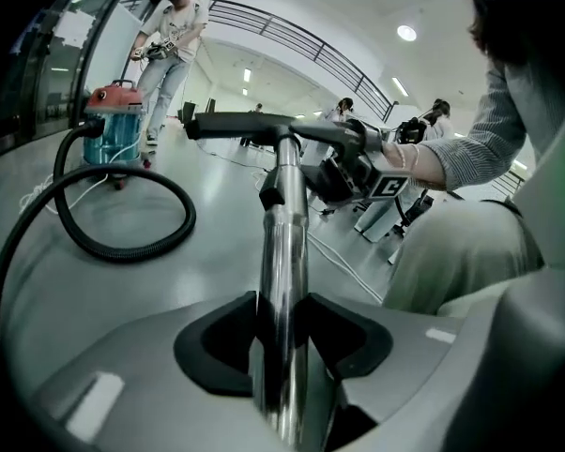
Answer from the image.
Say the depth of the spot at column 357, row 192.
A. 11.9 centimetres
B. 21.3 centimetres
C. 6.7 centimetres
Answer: B
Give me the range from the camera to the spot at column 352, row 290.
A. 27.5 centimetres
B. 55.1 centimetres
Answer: B
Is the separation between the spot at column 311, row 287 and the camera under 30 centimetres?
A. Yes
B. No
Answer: B
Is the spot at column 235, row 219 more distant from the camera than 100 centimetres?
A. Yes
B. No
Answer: B
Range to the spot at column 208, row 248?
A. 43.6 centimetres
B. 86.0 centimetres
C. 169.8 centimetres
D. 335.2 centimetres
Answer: A
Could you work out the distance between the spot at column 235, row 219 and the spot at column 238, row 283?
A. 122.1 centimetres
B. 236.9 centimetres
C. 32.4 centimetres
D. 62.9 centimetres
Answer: C
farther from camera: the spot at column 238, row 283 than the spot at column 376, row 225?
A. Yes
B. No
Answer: B
